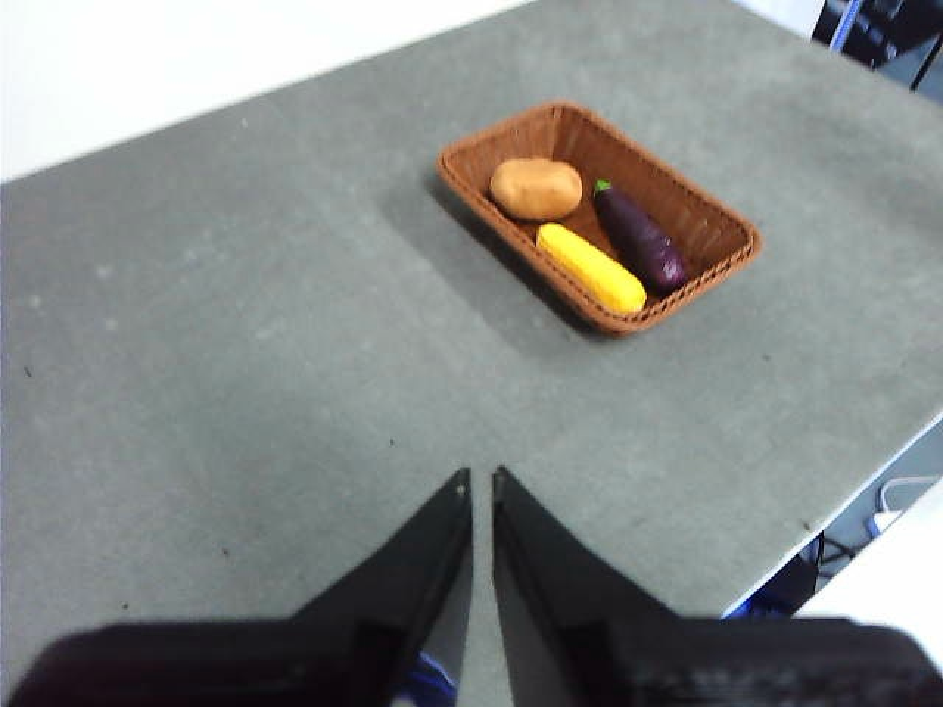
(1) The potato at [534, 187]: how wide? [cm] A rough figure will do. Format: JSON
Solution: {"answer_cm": 7}
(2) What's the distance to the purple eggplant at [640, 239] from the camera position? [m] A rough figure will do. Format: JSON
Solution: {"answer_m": 0.65}
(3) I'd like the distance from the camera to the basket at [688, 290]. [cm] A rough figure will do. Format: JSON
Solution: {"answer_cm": 58}
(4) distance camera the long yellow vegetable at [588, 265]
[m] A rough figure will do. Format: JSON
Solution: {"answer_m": 0.60}
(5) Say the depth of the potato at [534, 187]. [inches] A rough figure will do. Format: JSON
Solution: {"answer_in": 26}
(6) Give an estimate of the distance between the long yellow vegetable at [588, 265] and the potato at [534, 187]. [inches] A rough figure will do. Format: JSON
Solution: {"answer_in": 5}
